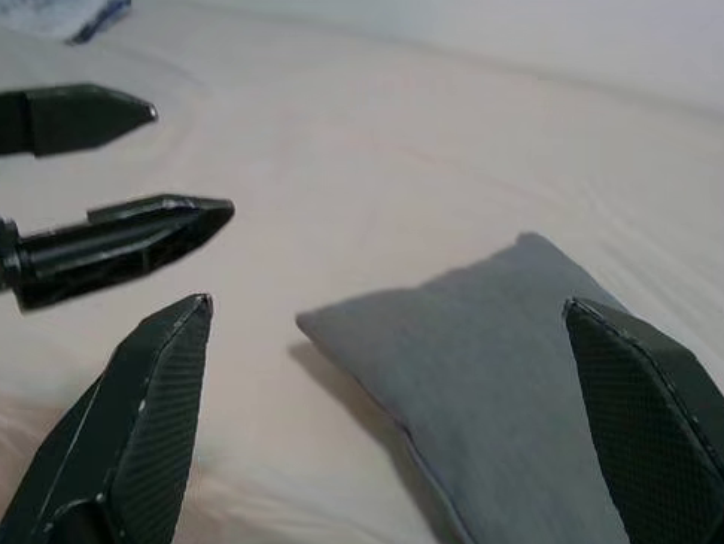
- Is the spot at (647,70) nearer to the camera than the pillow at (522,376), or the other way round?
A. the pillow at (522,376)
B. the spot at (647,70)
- A
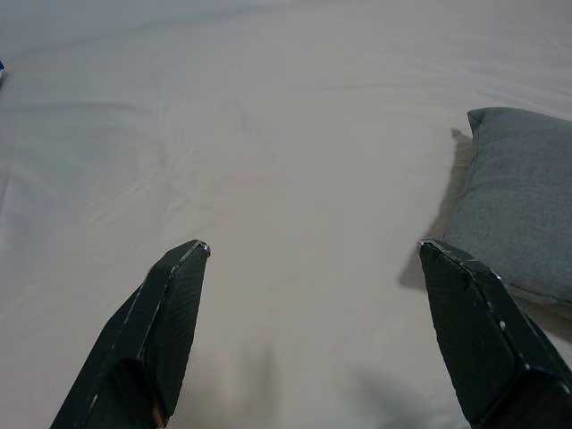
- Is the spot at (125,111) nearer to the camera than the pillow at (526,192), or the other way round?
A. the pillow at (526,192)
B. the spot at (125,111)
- A
